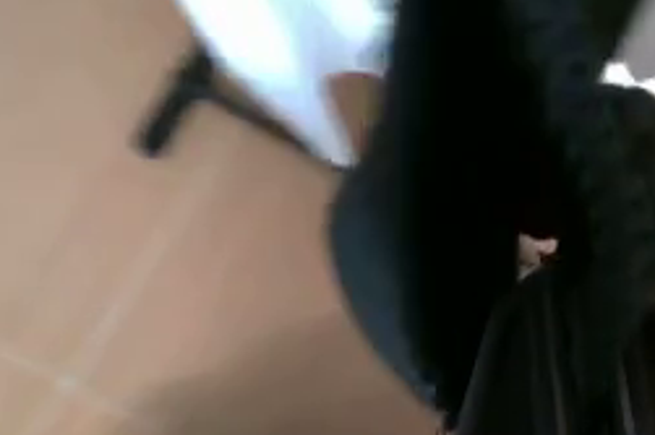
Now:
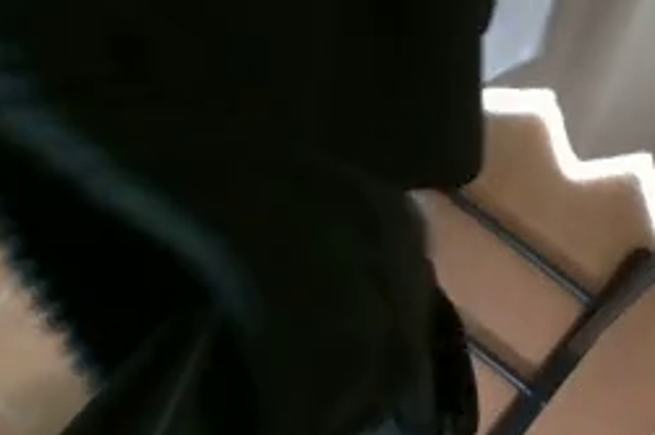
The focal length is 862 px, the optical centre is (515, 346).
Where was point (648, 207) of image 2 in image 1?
out of view
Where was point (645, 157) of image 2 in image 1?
out of view
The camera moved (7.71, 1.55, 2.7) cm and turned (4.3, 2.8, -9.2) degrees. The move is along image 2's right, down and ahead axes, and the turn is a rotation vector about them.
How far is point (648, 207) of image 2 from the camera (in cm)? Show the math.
Match in image 1: out of view, so can't triangulate
Depth by eye: about 136.6 cm
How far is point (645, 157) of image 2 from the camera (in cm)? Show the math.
Match in image 1: out of view, so can't triangulate
Depth by eye: about 132.1 cm
